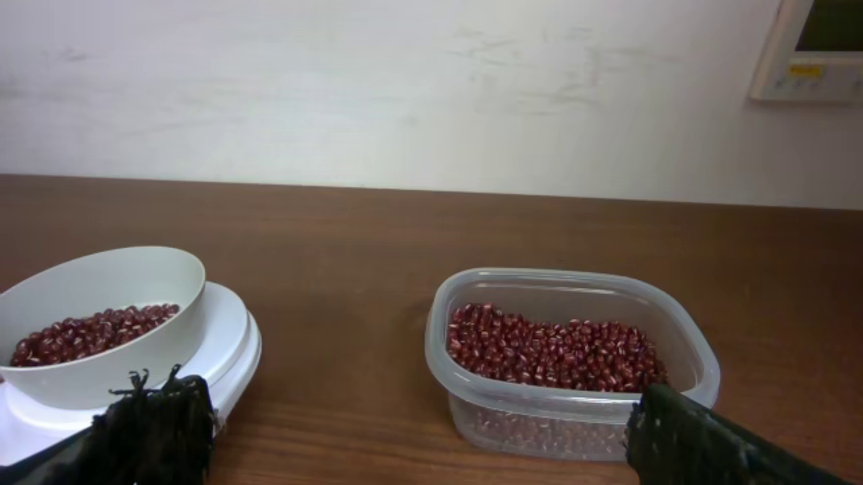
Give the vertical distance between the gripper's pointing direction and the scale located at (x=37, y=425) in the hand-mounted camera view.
down: 12.4 centimeters
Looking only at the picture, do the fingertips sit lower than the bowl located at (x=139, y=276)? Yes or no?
yes
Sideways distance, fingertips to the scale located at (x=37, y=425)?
left: 22.0 centimeters
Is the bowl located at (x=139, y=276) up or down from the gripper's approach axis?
down
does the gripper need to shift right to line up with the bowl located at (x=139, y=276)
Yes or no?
no
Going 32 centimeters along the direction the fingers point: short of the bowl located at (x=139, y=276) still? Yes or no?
no
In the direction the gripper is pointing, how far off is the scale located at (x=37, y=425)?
approximately 10.6 centimeters
